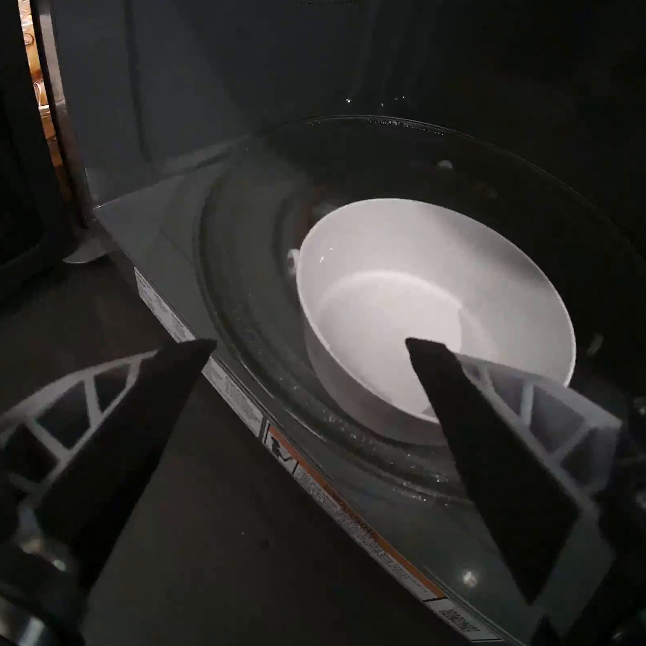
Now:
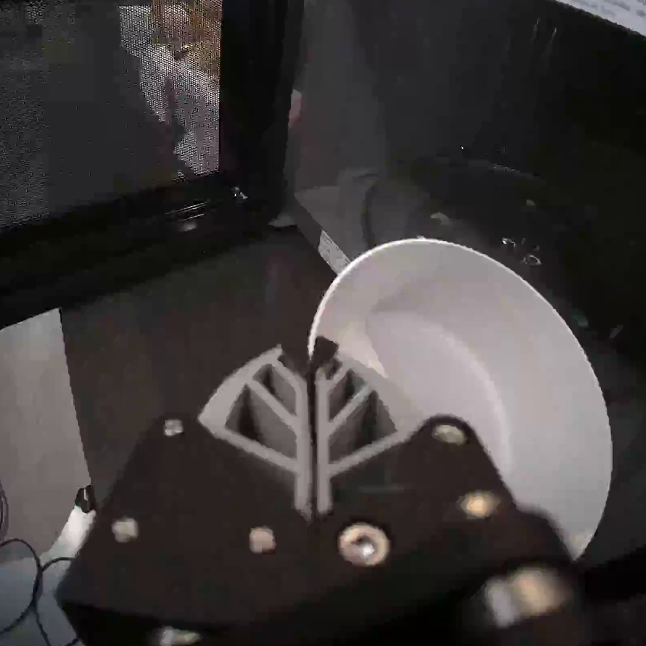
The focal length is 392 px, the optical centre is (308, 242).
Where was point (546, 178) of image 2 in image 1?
[460, 128]
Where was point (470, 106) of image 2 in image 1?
[349, 41]
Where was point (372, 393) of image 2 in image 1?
moved
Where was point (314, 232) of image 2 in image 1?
[128, 269]
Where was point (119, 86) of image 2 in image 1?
out of view
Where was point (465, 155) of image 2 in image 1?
[354, 110]
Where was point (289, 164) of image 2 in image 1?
[72, 165]
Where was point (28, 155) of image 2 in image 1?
out of view
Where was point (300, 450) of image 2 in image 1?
moved
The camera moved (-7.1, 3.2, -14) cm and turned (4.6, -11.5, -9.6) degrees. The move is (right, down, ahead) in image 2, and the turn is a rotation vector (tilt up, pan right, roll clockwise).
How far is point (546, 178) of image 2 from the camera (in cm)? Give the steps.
Match in image 1: (460, 128)
Lens distortion: too large to triangulate
Estimated depth ≈ 50.3 cm
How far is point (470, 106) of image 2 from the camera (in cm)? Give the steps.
Match in image 1: (349, 41)
Lens distortion: small
Without the rotation = (349, 41) rotated by (-4.6, 11.5, 9.6) degrees = (459, 87)
Shift in y = 87 − 106 = -19 px
Pixels from centre = 87 − 242 = -155 px
Depth = (focal length × move down − pixels from centre × move ahead) / shift = (392 × 3.2 − (-155) × (-14)) / (-19) = (1254.4 − 2170) / (-19) = -915.6 / (-19) = 48.2 cm
